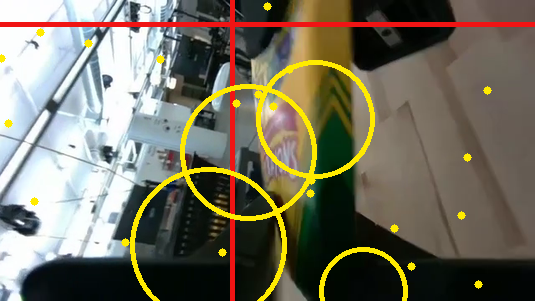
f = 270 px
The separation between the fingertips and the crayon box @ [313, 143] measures 53 mm.
